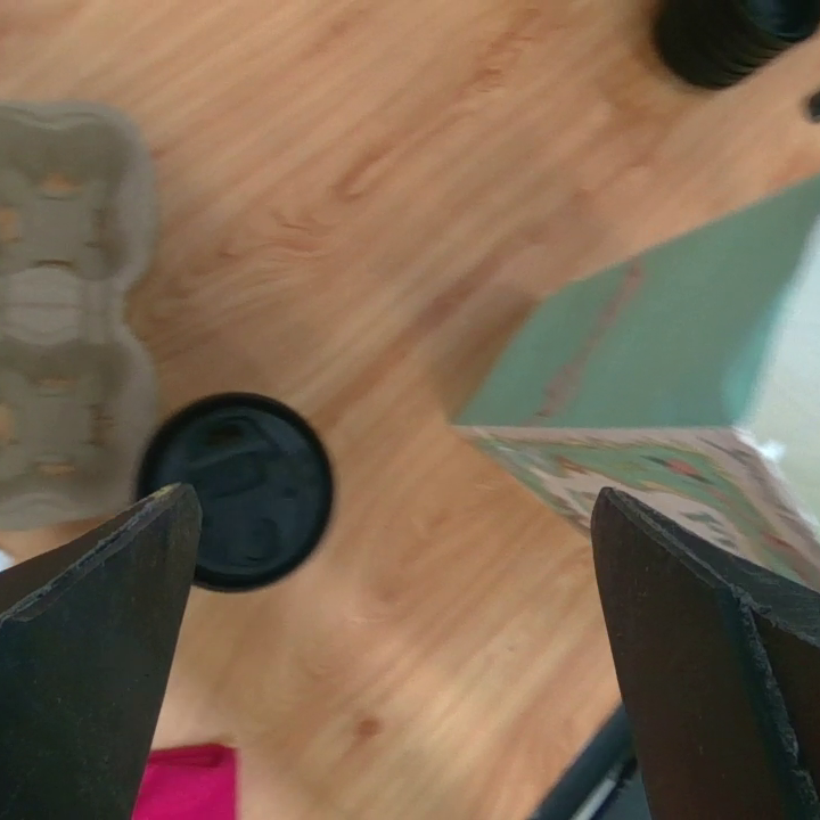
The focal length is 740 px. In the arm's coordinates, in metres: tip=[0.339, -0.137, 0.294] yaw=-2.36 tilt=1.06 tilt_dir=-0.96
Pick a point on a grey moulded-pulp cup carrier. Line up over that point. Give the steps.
Grey moulded-pulp cup carrier: at (41, 379)
Going straight down, the gripper lands at: (278, 522)
Error right in the picture: about -0.116 m
Error up in the picture: about 0.074 m
Picture right, in the arm's axes = (cos(yaw), sin(yaw)) = (cos(-2.36), sin(-2.36)) = (-0.710, -0.704)
Picture up, in the arm's axes = (-sin(yaw), cos(yaw)) = (0.704, -0.710)
Move = error right * picture right + error up * picture up = -0.116 * (-0.710, -0.704) + 0.074 * (0.704, -0.710) = (0.134, 0.029) m
New position = tip + move = (0.339, -0.137) + (0.134, 0.029) = (0.473, -0.108) m
Length of the move = sqrt(0.134^2 + 0.029^2) = 0.137 m
Lined up already (within 0.02 m)? 0.137 >= 0.02, so no
